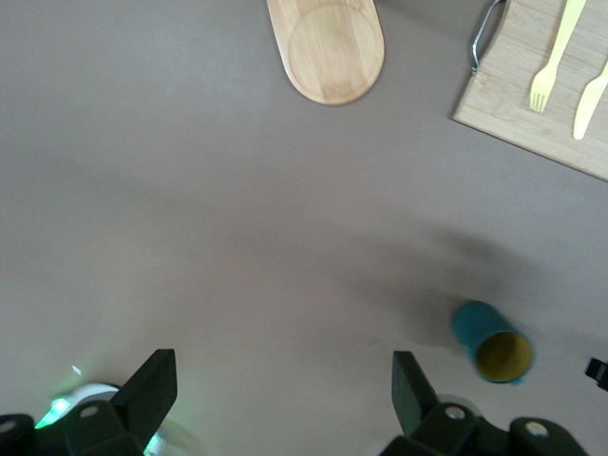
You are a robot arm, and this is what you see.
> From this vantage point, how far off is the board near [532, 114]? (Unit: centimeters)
Around 49.3 centimetres.
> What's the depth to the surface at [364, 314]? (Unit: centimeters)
Roughly 59.2 centimetres.
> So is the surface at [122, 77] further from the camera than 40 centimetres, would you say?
Yes.
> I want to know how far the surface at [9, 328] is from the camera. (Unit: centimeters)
Looks like 63.7 centimetres.
